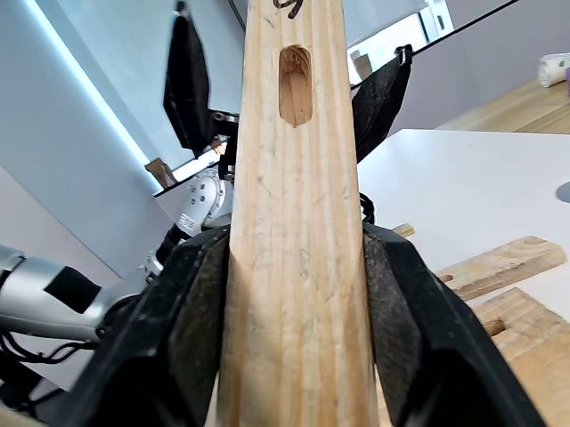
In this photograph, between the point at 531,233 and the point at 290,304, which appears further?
the point at 531,233

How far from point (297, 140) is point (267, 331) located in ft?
0.21

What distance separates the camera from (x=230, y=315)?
0.247ft

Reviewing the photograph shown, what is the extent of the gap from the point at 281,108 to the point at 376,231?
0.193 feet

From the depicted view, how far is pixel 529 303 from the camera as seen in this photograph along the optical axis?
0.21m

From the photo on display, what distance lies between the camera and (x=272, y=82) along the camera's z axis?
0.343 feet

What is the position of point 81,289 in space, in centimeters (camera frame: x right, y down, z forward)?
(-23.8, 7.7, 30.8)

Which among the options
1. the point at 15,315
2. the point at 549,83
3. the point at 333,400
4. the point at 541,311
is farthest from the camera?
the point at 549,83

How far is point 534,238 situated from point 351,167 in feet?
0.95

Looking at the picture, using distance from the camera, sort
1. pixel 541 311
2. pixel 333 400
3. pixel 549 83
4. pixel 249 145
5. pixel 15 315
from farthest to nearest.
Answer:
pixel 549 83 > pixel 15 315 > pixel 541 311 > pixel 249 145 > pixel 333 400

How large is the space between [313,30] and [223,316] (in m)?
0.12

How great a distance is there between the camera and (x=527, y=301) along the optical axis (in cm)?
21.4

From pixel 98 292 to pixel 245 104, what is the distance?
1.073 feet

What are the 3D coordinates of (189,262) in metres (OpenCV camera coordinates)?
(-0.025, 0.010, 0.066)

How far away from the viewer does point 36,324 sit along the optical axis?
28.4cm

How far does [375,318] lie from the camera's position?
71 mm

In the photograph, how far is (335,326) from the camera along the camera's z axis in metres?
0.07

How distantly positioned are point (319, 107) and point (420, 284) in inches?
2.83

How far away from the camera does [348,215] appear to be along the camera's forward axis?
0.09 meters

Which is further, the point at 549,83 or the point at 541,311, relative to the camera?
the point at 549,83

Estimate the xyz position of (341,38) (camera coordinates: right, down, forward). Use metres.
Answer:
(0.021, -0.075, 0.110)

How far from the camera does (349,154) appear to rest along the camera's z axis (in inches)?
3.68

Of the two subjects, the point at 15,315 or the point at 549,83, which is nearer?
the point at 15,315
